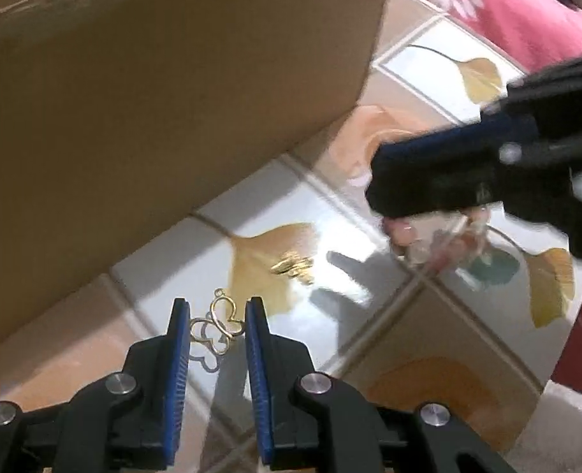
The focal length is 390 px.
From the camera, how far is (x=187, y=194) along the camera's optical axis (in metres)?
0.141

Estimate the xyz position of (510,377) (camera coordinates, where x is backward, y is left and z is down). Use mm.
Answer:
(-138, -94, 58)

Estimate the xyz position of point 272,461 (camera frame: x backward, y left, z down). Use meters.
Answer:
(-0.065, 0.002, 0.042)

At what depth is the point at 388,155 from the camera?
0.388ft

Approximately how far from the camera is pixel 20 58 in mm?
57

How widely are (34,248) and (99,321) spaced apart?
4.1 cm

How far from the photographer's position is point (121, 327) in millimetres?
129

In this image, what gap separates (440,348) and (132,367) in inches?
4.42

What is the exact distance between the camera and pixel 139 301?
13.4cm

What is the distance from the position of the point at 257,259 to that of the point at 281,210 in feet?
0.083

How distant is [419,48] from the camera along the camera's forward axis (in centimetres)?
23.3

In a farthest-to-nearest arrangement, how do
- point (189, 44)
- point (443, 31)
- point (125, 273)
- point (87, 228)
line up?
point (443, 31), point (125, 273), point (87, 228), point (189, 44)

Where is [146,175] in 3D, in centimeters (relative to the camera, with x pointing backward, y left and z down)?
(-11.5, 4.4, -1.9)

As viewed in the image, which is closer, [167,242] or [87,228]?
[87,228]

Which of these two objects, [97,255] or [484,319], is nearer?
[97,255]

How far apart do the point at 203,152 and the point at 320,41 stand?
6.0 cm

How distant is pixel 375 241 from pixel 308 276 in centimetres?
3.4

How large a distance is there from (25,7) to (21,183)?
4.5 centimetres

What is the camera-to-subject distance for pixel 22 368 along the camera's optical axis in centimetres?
11.3

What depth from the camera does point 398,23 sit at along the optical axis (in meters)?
0.243

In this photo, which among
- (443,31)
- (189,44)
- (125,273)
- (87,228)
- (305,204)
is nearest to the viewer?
(189,44)

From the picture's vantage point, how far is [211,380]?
0.125 metres
